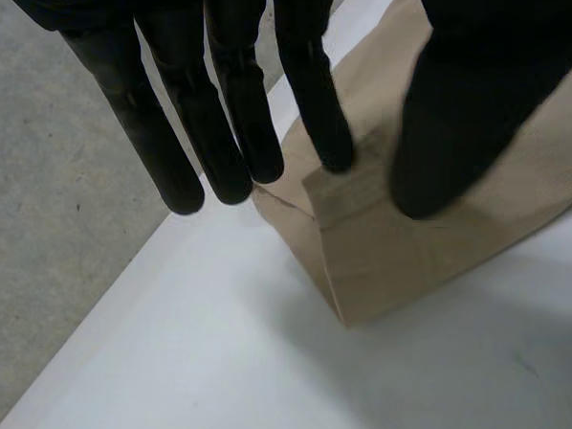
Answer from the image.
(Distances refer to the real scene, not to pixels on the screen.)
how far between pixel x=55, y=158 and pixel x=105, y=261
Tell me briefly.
The estimated distance from pixel x=105, y=261 to pixel x=55, y=158 is 153 millimeters.
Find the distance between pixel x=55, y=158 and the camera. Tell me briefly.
The range from the camera to pixel x=55, y=158 is 490 millimeters.
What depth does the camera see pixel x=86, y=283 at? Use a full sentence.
From the viewpoint of this photo, pixel x=86, y=283 is 520 millimeters away.
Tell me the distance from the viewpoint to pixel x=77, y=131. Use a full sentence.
From the viewpoint of this photo, pixel x=77, y=131 is 500 millimeters away.
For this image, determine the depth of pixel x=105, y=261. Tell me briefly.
The camera is separated from pixel x=105, y=261 by 529 millimeters.
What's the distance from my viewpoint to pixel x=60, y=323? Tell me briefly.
The camera sees pixel x=60, y=323 at a depth of 509 millimeters.
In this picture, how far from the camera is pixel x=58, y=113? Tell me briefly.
The range from the camera to pixel x=58, y=113 is 488 millimeters.
